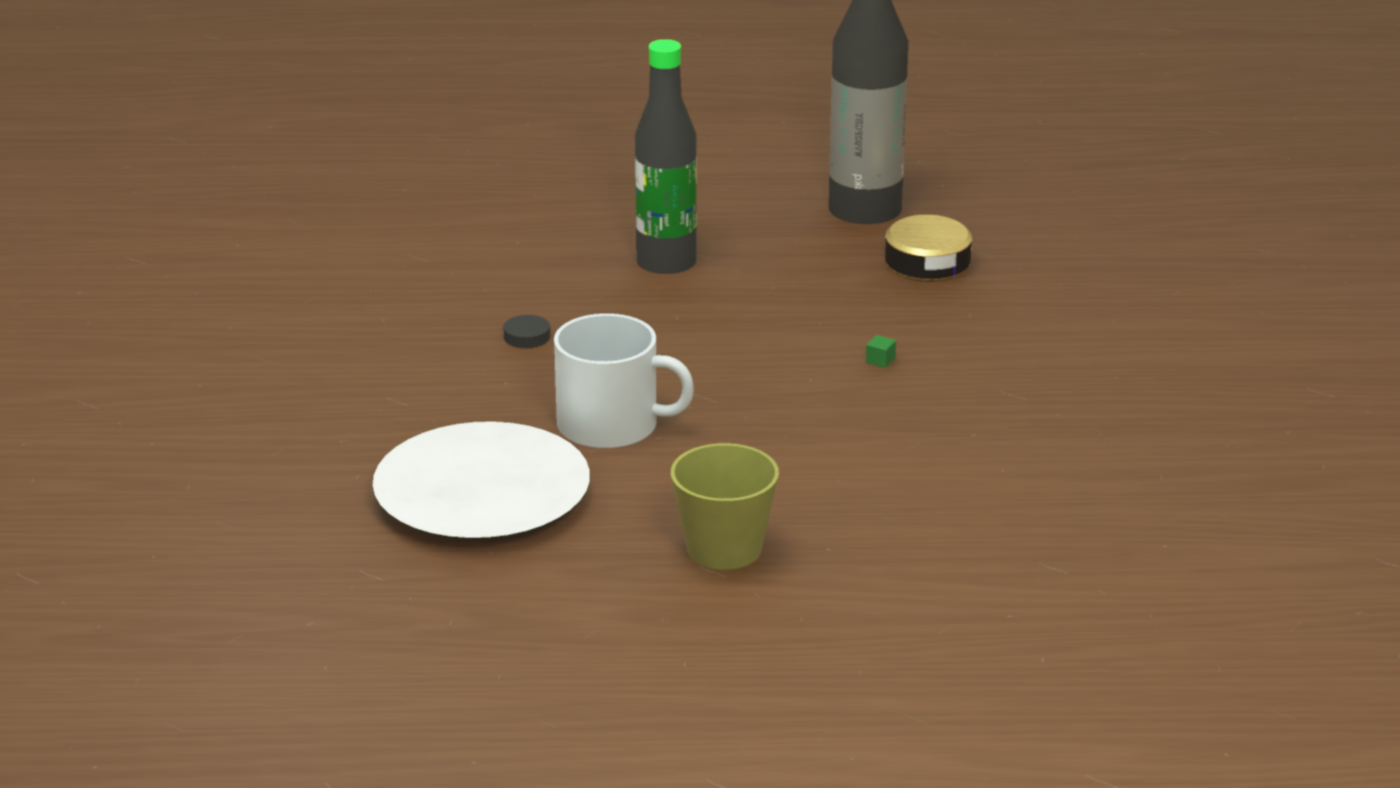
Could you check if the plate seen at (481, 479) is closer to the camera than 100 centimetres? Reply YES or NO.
NO
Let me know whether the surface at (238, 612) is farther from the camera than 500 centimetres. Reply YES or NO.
NO
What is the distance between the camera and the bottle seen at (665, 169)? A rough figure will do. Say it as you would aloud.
two hundred sixty-nine centimetres
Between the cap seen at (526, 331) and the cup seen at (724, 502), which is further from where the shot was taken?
the cap
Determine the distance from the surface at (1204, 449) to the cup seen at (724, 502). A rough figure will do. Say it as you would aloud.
forty-eight centimetres
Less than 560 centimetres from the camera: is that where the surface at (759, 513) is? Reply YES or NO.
YES
